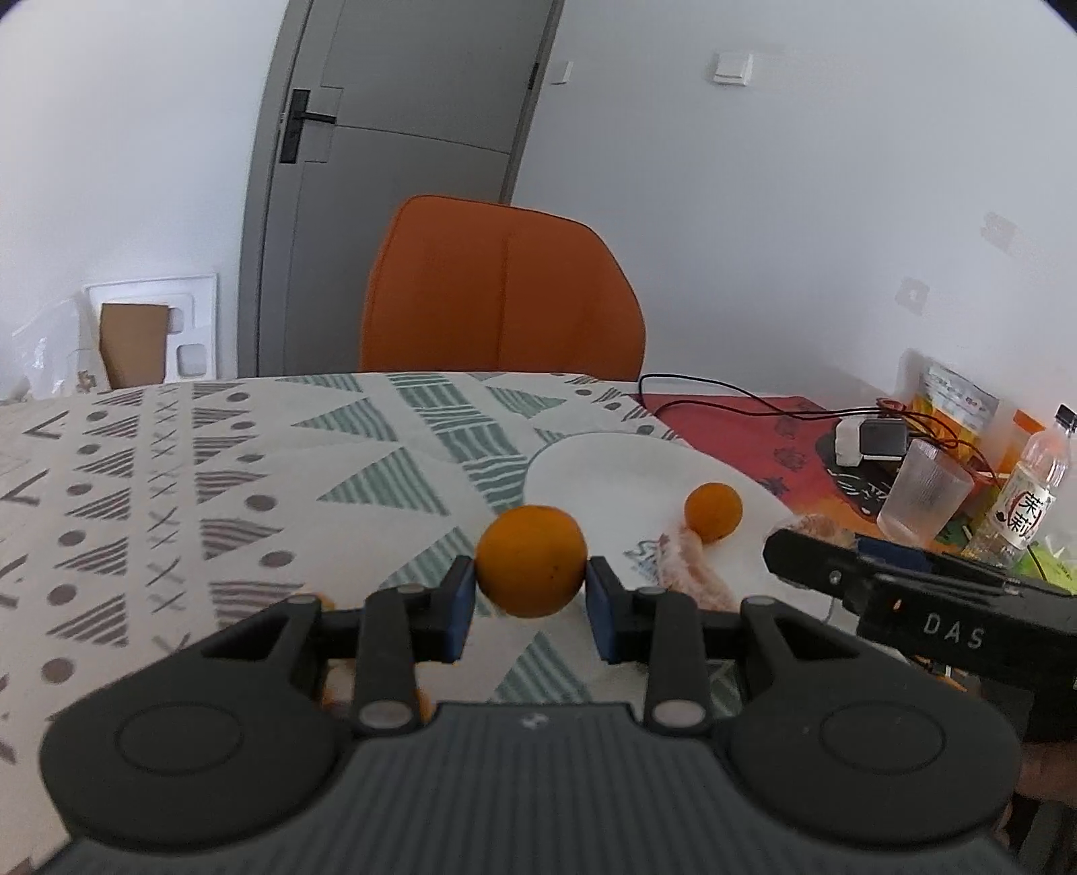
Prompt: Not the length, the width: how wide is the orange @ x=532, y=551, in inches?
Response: 1.2 in

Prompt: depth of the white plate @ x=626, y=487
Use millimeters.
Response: 347 mm

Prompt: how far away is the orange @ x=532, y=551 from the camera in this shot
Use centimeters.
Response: 13.6 cm

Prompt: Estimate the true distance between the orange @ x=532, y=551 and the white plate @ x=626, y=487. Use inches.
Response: 8.7 in

